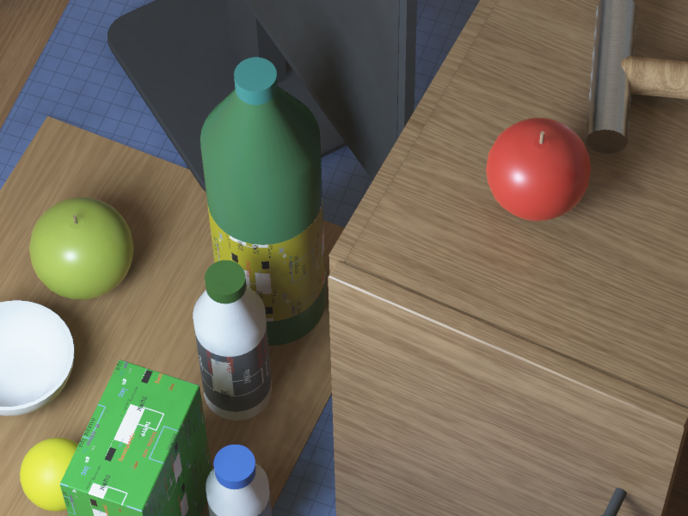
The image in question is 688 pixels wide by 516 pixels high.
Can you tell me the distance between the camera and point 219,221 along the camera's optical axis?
1636mm

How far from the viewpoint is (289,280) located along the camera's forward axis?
168.7cm

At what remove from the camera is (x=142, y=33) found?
1924 millimetres

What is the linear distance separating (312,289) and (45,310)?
21.6cm

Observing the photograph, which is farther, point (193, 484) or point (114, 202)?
point (114, 202)

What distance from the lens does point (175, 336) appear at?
5.818 ft

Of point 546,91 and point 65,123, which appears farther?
point 65,123

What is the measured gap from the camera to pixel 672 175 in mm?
1408

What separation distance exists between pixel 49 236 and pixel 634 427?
1.931ft

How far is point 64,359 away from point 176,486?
0.676ft

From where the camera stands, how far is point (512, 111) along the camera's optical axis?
4.711ft

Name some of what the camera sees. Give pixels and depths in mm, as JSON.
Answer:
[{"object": "bottle", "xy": [268, 197], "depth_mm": 1581}, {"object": "box", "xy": [141, 450], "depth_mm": 1535}]

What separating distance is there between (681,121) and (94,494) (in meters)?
0.479

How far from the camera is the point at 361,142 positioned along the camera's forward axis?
165.9 cm

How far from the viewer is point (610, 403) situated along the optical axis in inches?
52.40

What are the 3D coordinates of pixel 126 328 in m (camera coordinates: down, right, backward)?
(0.057, -0.178, -1.778)

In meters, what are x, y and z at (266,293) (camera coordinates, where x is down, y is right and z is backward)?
(0.028, -0.061, -1.697)

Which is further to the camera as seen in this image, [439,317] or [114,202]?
[114,202]
